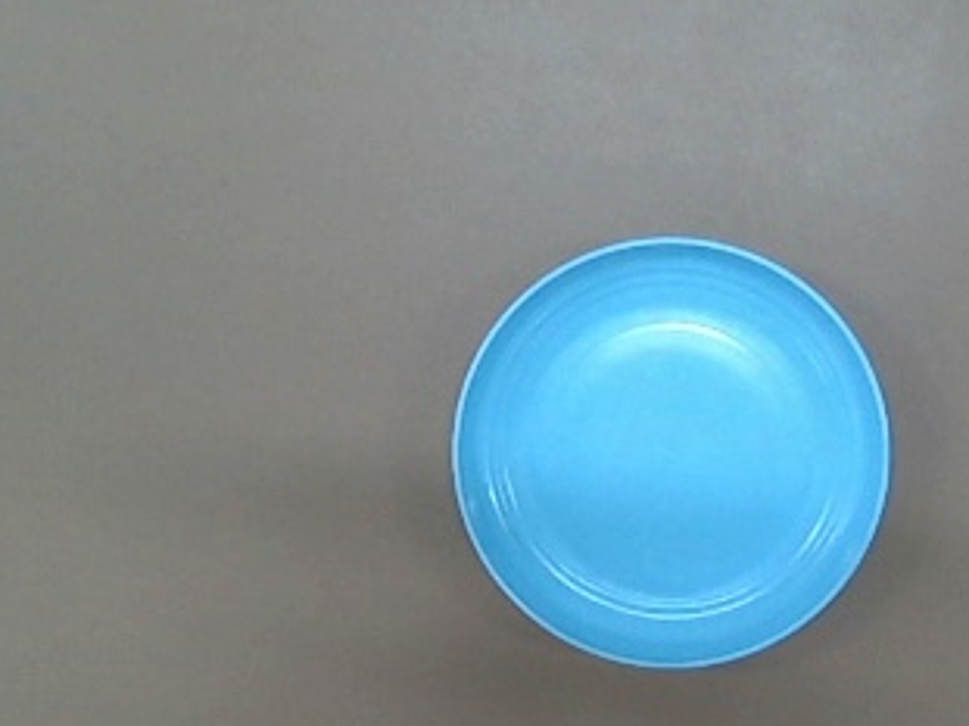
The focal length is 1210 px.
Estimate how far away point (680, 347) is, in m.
0.557
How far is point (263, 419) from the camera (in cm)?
57.8
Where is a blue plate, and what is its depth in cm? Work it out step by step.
Location: (671, 428)
Edges: (519, 299), (823, 603)
Span in pixels = √((823 - 519)² + (603 - 299)²) = 430 px
Real span ≈ 19.6 cm
Depth = focal length × real span / span in pixels = 1210 × 19.6 / 430 = 55.2 cm
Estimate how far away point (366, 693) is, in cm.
59.7
